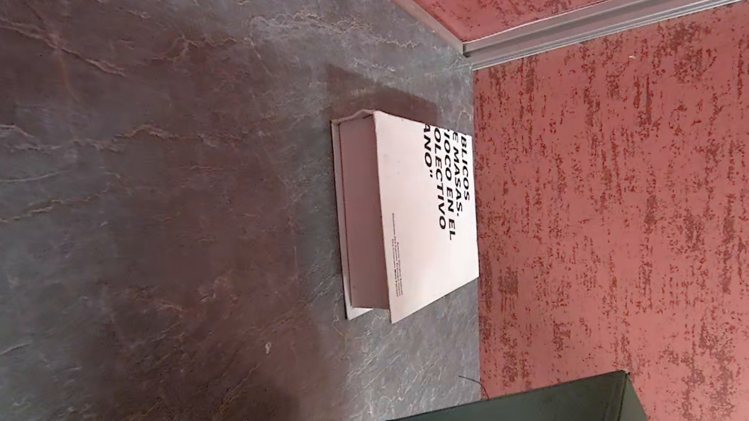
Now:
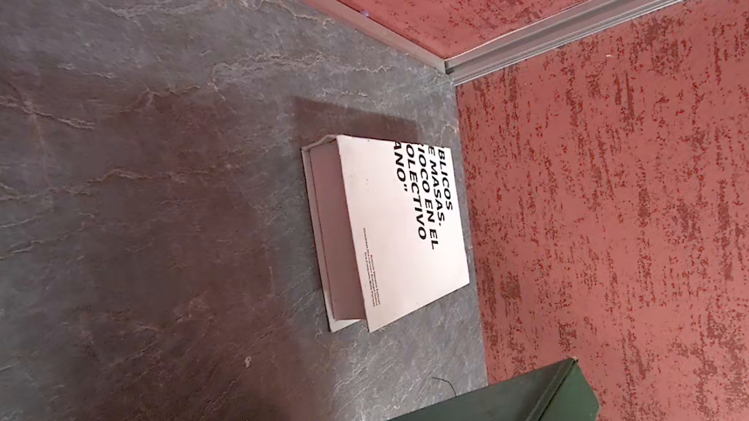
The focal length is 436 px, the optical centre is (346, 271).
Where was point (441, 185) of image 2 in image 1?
[461, 174]
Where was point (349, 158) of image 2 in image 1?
[384, 137]
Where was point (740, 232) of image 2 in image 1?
[742, 247]
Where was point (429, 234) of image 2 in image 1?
[448, 224]
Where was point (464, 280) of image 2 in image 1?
[474, 274]
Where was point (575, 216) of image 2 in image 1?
[581, 217]
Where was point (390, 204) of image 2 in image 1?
[417, 190]
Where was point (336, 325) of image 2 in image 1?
[353, 313]
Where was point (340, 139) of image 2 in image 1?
[377, 115]
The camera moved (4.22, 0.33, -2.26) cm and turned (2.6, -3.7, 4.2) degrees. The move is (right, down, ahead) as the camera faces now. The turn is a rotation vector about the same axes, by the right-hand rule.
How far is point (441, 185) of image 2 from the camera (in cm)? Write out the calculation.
Match in image 1: (461, 174)
Lens distortion: small
Without the rotation = (461, 174) rotated by (-2.6, 3.7, -4.2) degrees = (484, 184)
Shift in x = 484 - 441 = 43 px
Pixels from centre = 484 - 346 = 138 px
Depth = (focal length × move right - pixels from centre × move ahead) / shift = (436 × 4.22 - 138 × (-2.26)) / 43 = (1839.92 - (-311.88)) / 43 = 2151.8 / 43 = 50.0 cm
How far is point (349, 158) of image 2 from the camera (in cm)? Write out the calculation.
Match in image 1: (384, 137)
Lens distortion: small, but non-square pixels can throw off triangulation
Estimated depth ≈ 36.5 cm
